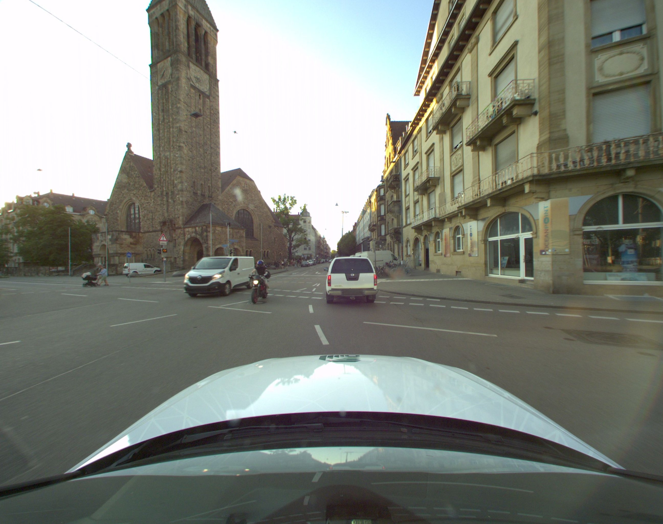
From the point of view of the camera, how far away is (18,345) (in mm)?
4961

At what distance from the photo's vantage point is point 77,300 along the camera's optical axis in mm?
11550

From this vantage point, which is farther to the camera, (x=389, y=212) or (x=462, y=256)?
(x=389, y=212)

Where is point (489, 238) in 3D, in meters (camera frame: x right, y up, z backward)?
(8.96, 1.27, -14.46)

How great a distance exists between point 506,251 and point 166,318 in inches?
699

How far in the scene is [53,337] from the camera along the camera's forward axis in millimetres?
5438

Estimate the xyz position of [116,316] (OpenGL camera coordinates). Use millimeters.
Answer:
(-6751, -1704, -7617)

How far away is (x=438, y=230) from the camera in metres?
21.6

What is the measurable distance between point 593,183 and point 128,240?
51975 mm

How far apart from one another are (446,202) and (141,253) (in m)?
46.1

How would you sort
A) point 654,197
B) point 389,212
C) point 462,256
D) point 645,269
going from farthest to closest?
1. point 389,212
2. point 462,256
3. point 645,269
4. point 654,197

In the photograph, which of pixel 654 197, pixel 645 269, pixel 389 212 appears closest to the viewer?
pixel 654 197

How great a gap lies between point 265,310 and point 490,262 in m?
13.2

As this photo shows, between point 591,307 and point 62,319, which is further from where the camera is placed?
point 591,307

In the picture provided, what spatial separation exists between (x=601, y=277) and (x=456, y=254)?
8606 mm

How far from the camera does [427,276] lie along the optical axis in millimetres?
19044

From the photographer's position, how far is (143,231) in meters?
40.5

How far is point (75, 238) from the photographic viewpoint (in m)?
44.1

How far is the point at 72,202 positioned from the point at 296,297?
322ft

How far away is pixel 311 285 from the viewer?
1629 centimetres

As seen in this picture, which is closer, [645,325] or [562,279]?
[645,325]

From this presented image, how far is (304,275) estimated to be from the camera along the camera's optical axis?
26.5 metres

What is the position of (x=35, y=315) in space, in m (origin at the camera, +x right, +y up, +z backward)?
(-9.69, -1.74, -8.01)
